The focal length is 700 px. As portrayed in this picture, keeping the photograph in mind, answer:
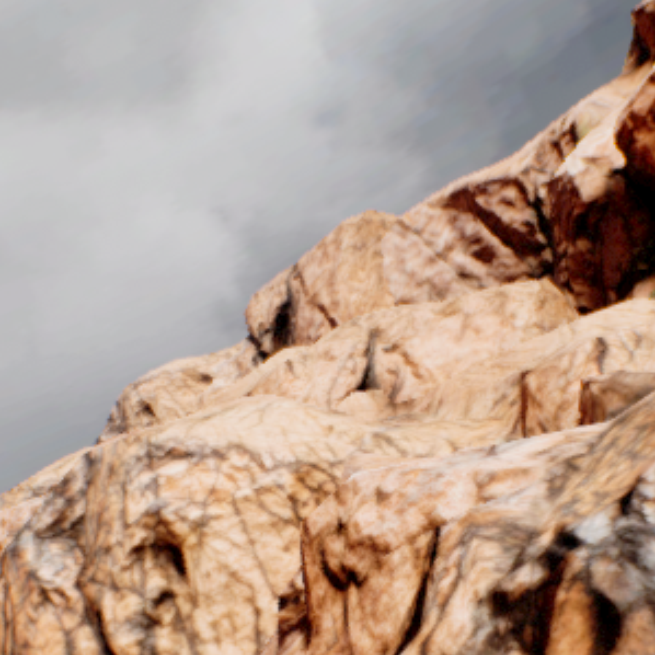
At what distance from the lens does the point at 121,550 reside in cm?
2484

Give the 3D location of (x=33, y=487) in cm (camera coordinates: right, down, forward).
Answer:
(-1707, 957, 4104)

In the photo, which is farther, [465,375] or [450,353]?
[450,353]

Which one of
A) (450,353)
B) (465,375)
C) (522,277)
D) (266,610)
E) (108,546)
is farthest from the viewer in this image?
(522,277)

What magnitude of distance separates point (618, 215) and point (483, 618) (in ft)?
163

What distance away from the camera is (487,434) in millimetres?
25750

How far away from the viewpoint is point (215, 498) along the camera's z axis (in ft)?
81.9

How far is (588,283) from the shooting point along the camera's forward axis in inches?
2167

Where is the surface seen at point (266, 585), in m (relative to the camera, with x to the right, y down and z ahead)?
(-2.16, 9.09, 23.44)

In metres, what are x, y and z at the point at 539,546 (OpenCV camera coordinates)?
(2.50, 2.57, 7.75)

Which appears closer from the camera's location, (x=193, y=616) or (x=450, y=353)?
(x=193, y=616)

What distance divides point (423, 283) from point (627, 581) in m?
74.1

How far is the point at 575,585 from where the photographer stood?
6571 millimetres

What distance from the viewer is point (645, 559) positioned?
6.27 meters

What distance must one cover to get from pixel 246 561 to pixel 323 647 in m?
13.3

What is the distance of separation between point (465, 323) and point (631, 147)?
1751cm

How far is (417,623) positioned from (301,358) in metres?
37.3

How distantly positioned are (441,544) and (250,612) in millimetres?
15952

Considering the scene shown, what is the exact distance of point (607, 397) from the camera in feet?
60.3

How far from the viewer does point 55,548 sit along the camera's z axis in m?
28.2

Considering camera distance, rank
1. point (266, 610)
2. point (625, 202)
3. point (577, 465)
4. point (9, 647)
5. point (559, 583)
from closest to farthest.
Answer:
point (559, 583) → point (577, 465) → point (266, 610) → point (9, 647) → point (625, 202)

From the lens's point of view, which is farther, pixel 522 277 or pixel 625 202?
pixel 522 277

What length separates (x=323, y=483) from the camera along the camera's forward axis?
25.4 m
